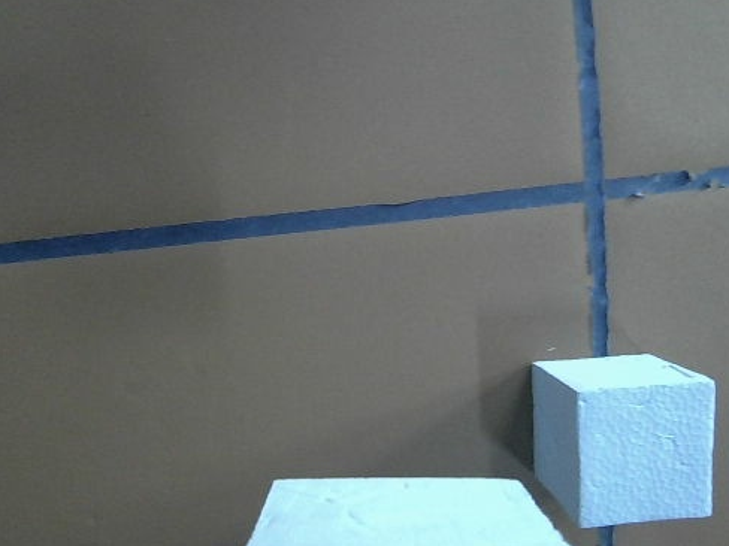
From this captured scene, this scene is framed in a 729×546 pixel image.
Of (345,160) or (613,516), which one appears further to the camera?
(345,160)

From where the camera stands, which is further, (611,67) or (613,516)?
(611,67)

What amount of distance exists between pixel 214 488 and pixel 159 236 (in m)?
0.127

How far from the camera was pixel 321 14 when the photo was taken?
12.71 inches

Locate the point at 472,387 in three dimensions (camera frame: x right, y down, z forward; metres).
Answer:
(0.054, 0.057, 0.346)

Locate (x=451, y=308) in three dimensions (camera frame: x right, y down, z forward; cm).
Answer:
(4.3, 1.7, 34.1)

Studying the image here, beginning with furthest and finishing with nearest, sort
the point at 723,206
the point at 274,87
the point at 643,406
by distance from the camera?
the point at 723,206, the point at 274,87, the point at 643,406

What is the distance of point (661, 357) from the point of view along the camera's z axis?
1.157 ft

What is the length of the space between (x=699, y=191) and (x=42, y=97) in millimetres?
316

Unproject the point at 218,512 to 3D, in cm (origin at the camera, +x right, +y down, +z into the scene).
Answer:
(-7.3, 12.0, 34.2)

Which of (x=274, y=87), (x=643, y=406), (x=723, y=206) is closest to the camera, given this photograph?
(x=643, y=406)

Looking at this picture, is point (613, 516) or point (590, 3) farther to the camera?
point (590, 3)

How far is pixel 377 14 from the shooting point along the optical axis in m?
0.325

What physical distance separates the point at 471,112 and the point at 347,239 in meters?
0.084

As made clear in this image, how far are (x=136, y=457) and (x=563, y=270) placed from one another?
0.751ft

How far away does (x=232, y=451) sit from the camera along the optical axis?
0.340 meters

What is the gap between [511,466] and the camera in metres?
0.352

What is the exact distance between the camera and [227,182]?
32.7cm

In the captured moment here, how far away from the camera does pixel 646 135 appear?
13.42 inches

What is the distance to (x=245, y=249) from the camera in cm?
33.1

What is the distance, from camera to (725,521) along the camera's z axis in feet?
1.197

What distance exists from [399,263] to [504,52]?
110mm

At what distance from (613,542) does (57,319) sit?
0.302 m
